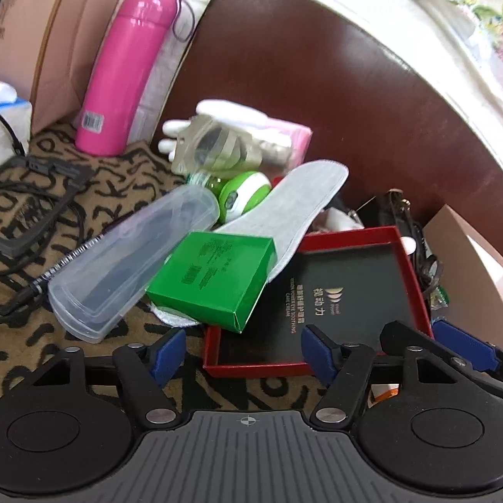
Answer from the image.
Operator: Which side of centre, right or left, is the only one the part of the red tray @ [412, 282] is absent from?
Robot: left
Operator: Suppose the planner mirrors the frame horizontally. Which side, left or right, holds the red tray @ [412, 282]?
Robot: left
